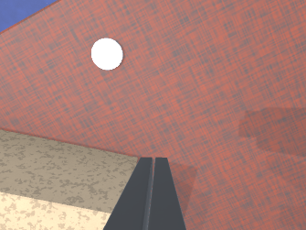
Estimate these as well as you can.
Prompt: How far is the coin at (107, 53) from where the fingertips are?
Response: 10.5 cm.

